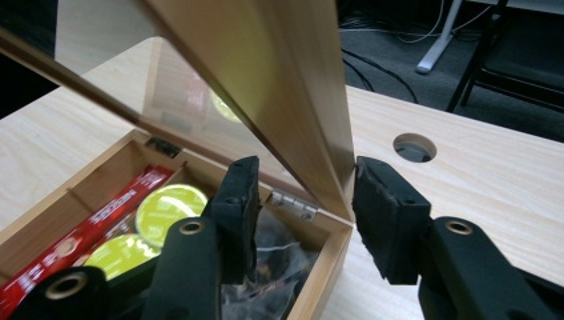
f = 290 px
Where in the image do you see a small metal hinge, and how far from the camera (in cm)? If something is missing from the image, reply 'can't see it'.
column 293, row 203, 21.9 centimetres
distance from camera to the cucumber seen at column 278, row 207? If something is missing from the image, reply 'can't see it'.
can't see it
